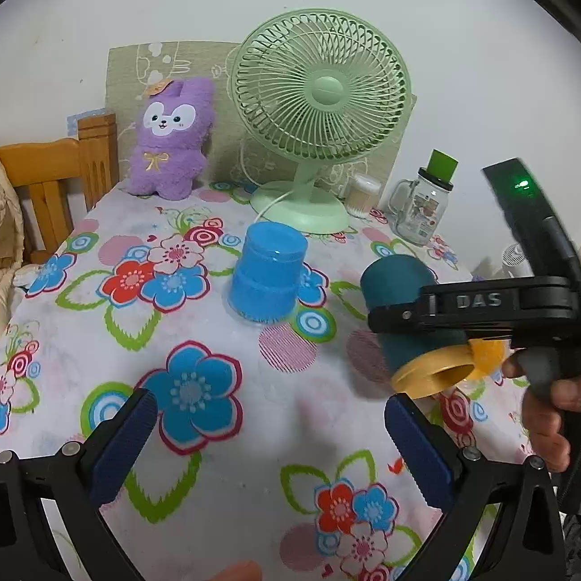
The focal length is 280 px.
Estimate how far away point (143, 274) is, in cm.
28.0
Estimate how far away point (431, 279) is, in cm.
19.0
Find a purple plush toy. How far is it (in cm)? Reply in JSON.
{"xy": [167, 158], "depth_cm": 36.4}
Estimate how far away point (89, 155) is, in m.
0.371
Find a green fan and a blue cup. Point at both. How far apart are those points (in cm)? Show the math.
Green fan: pixel (322, 85), depth ≈ 21.7 cm
Blue cup: pixel (267, 271), depth ≈ 22.3 cm
Offset across the image ≈ 21.9 cm
Depth offset = 22.3 - 21.7 = 0.6 cm
Total distance = √(offset across the image² + depth offset²) = √(21.9² + 0.6²) = 21.9 cm
